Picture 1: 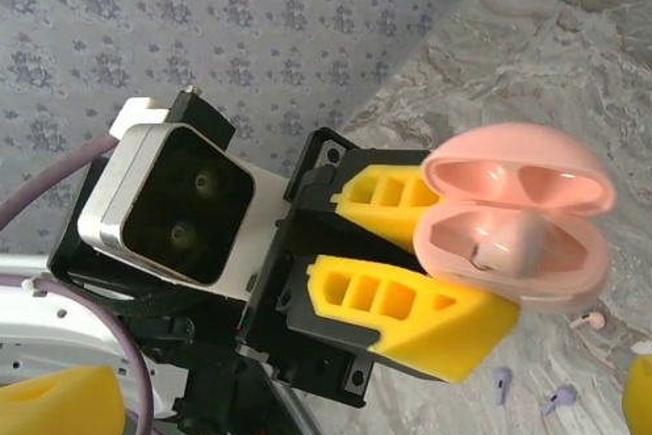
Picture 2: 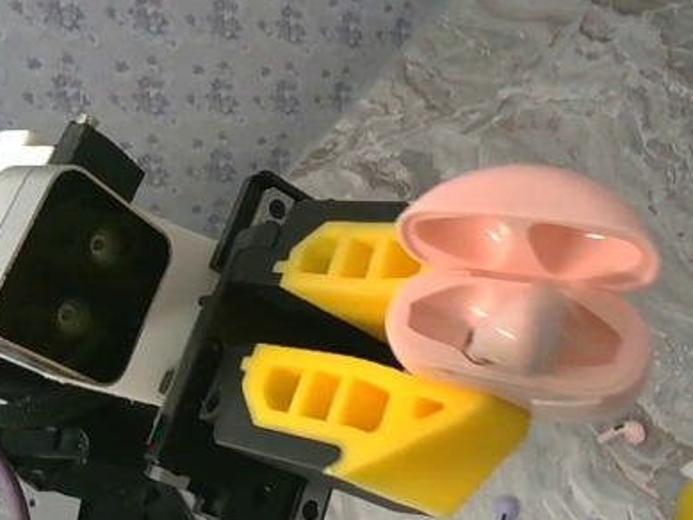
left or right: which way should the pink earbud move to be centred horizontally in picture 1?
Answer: left
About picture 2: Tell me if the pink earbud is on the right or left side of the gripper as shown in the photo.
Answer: right
